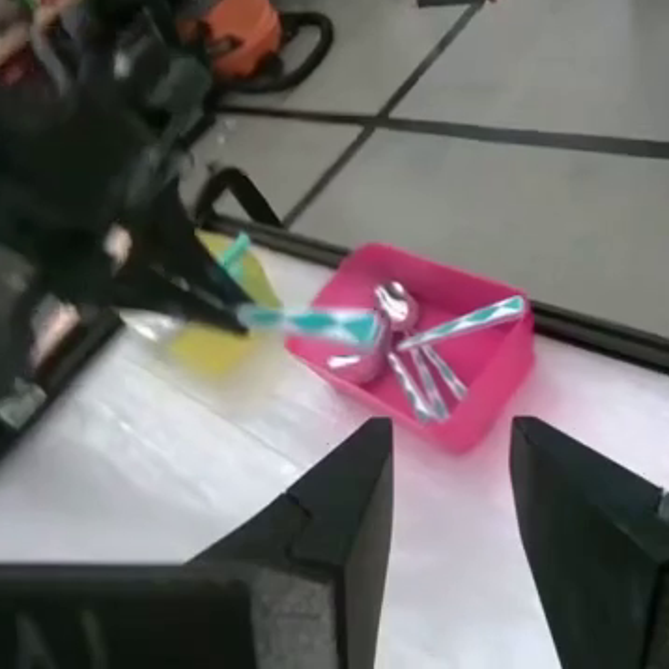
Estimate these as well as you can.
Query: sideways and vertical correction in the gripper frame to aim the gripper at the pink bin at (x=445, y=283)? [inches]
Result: right: 1.4 inches and down: 3.2 inches
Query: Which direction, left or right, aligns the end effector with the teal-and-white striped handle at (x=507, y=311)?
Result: right
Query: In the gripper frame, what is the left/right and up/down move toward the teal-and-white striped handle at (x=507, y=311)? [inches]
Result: right: 2.9 inches and down: 3.2 inches
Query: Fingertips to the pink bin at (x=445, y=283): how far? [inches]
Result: roughly 16.1 inches
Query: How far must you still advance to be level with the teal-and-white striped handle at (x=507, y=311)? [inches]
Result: roughly 12.6 inches
